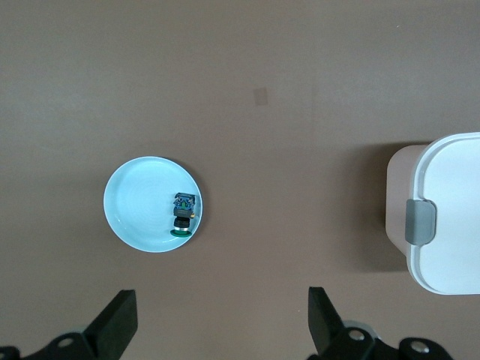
If you push the grey clip sideways from its right side, as seen from the camera, does it move toward the gripper or away from the gripper?
A) toward the gripper
B) away from the gripper
A)
If this image were rotated a full 360 degrees, on which side of the grey clip would the dark green cap at pixel column 181, row 233 be, left or right?
A) left
B) right
A)
From the wrist camera's view, if the gripper slides left, is it moving away from or toward the dark green cap at pixel column 181, row 233?
A) away from
B) toward
B)
